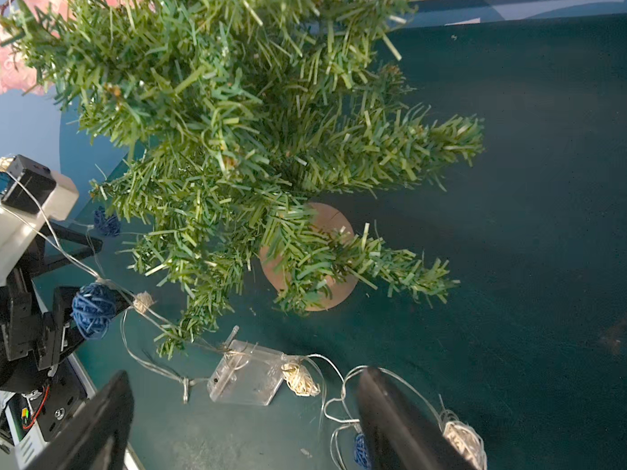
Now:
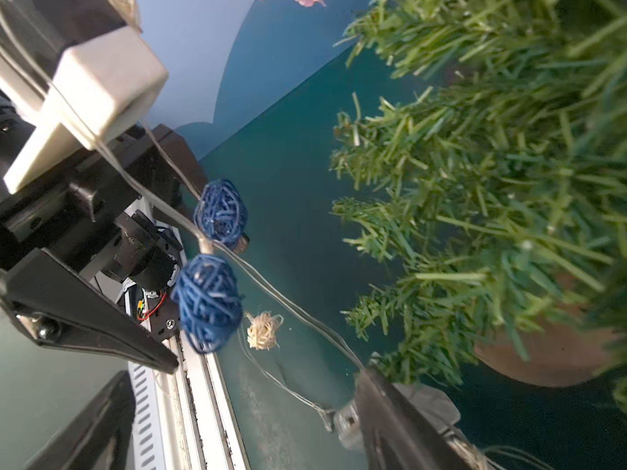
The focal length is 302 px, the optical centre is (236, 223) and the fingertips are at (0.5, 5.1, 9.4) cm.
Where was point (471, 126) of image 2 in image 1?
[174, 163]
